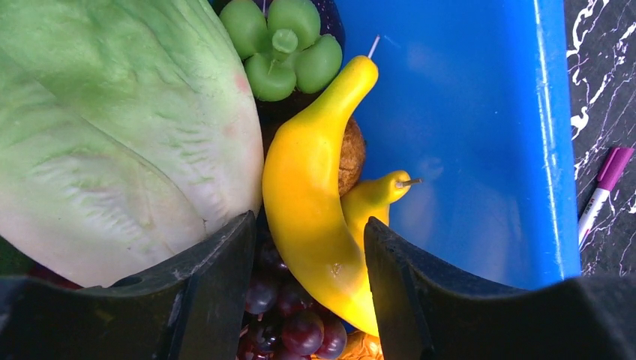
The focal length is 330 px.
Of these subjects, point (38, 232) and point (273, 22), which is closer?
point (38, 232)

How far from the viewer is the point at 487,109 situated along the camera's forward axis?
0.343 feet

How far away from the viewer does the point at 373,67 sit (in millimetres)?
130

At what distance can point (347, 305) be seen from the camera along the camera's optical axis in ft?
0.475

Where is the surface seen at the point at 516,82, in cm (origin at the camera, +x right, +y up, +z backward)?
(5.8, 2.9, -9.2)

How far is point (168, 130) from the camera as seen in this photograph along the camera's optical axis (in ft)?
0.322

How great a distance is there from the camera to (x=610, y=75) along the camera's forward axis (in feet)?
0.874

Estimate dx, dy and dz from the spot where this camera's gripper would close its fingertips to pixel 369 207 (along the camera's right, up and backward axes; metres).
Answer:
(0.032, 0.006, -0.024)

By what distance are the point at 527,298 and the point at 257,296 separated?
0.414 ft

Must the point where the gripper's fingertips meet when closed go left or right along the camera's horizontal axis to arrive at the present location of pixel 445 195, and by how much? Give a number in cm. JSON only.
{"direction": "right", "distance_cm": 6.1}

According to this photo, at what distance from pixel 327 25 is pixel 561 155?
10.2cm

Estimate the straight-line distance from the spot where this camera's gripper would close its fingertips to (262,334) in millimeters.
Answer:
58

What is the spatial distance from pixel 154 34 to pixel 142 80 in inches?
0.53

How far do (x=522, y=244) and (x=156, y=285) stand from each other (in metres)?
0.119

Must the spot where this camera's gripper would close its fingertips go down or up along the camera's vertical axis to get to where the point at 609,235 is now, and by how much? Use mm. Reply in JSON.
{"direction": "down", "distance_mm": 33}

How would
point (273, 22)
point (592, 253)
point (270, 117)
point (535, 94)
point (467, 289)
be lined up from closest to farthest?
point (467, 289), point (535, 94), point (273, 22), point (270, 117), point (592, 253)

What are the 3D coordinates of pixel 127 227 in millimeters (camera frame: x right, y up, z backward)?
(-60, -15, -105)

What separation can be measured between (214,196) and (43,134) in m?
0.052

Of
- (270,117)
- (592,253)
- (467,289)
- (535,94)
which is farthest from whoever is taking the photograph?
(592,253)

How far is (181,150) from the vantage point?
10.3 centimetres

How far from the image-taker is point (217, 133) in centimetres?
11.2

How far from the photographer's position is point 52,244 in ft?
0.330

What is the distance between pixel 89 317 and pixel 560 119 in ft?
0.395

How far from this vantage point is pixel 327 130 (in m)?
0.126

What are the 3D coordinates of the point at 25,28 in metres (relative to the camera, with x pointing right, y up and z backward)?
(-0.064, 0.034, -0.072)

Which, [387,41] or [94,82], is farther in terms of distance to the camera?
[387,41]
